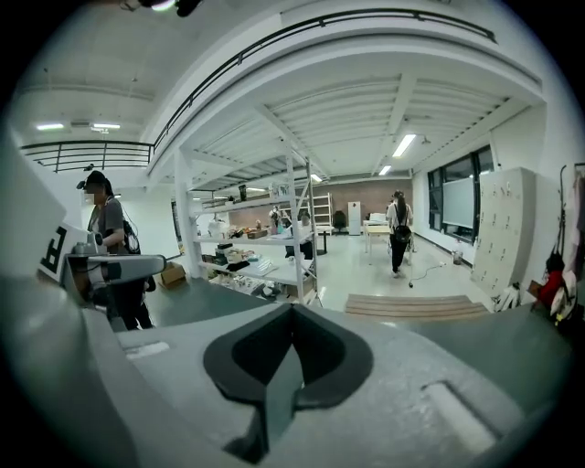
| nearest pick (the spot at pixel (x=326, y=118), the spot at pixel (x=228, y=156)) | the spot at pixel (x=326, y=118) |
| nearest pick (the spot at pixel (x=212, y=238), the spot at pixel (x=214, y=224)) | the spot at pixel (x=212, y=238) |
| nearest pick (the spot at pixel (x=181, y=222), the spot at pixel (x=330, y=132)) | the spot at pixel (x=181, y=222) |
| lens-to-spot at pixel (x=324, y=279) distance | 2.55 m |
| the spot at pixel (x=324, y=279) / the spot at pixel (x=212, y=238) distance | 2.06 m |
